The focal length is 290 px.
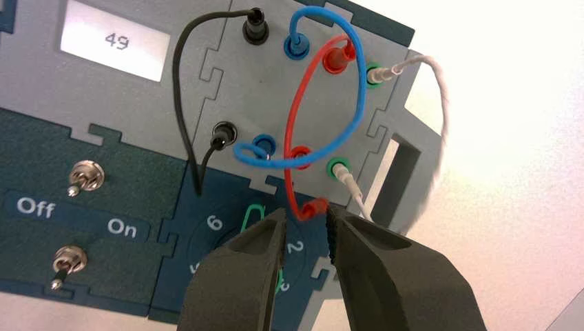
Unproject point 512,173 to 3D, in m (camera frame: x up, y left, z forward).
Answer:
(-0.010, -0.224, 0.293)

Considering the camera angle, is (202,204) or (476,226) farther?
(476,226)

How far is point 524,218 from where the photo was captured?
0.309m

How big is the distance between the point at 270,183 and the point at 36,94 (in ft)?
0.427

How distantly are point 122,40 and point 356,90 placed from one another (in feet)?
0.415

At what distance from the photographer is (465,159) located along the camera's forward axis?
0.282 metres

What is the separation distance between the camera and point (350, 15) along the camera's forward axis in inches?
6.19

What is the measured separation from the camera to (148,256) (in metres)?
0.177

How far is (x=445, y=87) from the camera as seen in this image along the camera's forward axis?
258 millimetres

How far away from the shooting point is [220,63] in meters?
0.156

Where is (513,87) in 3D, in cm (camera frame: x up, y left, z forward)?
(7.1, -20.6, 26.8)

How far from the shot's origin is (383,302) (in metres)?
0.078

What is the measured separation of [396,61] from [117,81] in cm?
15.2

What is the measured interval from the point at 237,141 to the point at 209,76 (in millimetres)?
38

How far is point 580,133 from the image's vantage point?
0.290 meters

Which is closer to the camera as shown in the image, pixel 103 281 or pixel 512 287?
pixel 103 281

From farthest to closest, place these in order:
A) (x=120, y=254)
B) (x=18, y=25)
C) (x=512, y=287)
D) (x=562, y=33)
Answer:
(x=512, y=287)
(x=562, y=33)
(x=120, y=254)
(x=18, y=25)

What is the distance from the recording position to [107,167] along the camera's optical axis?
6.35 inches

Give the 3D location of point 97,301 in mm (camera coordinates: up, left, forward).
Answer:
(-85, 120, 181)

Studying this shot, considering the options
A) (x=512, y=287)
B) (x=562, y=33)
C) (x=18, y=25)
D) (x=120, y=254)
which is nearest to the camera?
(x=18, y=25)

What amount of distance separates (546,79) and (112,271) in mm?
386

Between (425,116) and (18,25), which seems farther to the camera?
(425,116)

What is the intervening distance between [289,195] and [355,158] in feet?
0.150
